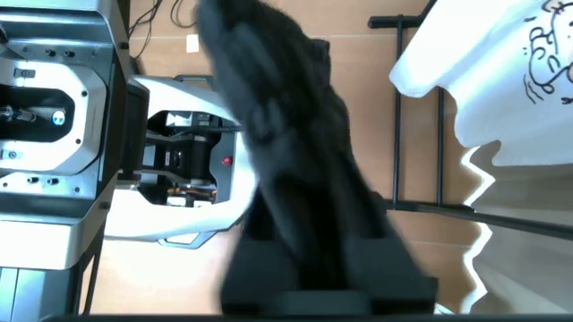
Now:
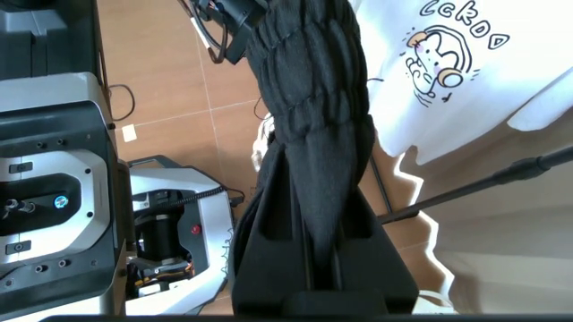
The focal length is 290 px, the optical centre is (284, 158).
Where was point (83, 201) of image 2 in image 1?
[74, 126]
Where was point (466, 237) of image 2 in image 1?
[517, 262]
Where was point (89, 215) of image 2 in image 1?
[77, 141]
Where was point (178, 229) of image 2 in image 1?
[211, 156]
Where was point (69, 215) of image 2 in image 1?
[60, 135]
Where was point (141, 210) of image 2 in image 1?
[183, 127]
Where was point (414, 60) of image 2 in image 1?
[544, 32]
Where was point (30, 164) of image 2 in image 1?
[33, 72]
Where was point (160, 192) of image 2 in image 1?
[203, 114]
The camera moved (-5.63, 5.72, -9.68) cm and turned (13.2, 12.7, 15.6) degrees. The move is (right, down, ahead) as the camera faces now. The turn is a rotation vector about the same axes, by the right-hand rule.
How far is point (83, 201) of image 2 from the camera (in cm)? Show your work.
In image 1: (74, 126)
Lens distortion: small
Corrected for the turn = (74, 126) rotated by (-13.2, -12.7, -15.6) degrees = (-44, 276)
Shift in x = -44 − 83 = -127 px
Pixels from centre = -44 − 284 = -328 px
Depth = (focal length × move right − pixels from centre × move ahead) ÷ shift = (290 × (-5.63) − (-328) × (-9.68)) ÷ (-127) = (-1632.7 − 3175.04) ÷ (-127) = -4807.74 ÷ (-127) = 37.9 cm
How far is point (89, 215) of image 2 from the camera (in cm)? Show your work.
In image 1: (77, 141)
Lens distortion: small
Corrected for the turn = (77, 141) rotated by (-13.2, -12.7, -15.6) degrees = (-38, 294)
Shift in x = -38 − 89 = -127 px
Pixels from centre = -38 − 284 = -322 px
Depth = (focal length × move right − pixels from centre × move ahead) ÷ shift = (290 × (-5.63) − (-322) × (-9.68)) ÷ (-127) = (-1632.7 − 3116.96) ÷ (-127) = -4749.66 ÷ (-127) = 37.4 cm
